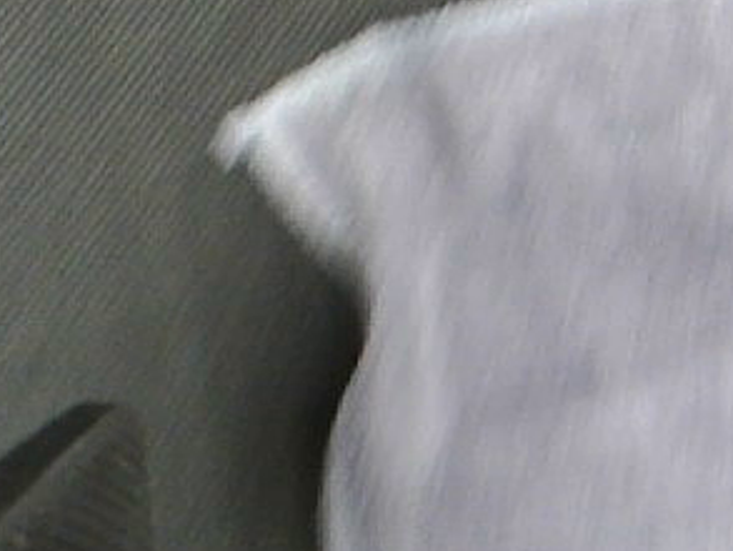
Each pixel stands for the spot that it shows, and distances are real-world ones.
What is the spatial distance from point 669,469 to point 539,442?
25 mm

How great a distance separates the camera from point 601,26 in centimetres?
23.8

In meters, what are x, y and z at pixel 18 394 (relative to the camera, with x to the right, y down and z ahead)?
(-0.062, 0.021, 0.236)

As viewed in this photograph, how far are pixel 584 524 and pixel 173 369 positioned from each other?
80 millimetres

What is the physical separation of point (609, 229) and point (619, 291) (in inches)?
0.48

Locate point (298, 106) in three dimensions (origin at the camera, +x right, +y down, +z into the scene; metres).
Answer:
(-0.013, -0.033, 0.239)

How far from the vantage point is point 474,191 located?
9.28 inches

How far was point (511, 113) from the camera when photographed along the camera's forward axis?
237mm

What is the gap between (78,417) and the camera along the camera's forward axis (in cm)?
11.6

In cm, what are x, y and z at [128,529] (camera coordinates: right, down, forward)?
(-2.1, 2.3, 11.8)

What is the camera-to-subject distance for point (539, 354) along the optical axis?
9.09 inches

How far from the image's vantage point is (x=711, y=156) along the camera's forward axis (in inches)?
9.20

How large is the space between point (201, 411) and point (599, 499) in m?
0.07

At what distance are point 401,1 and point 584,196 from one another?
0.174 ft

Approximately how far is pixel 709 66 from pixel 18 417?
145 mm

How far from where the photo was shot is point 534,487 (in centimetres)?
22.8

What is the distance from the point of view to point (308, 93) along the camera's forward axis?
0.787ft

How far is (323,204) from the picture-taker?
23.7cm
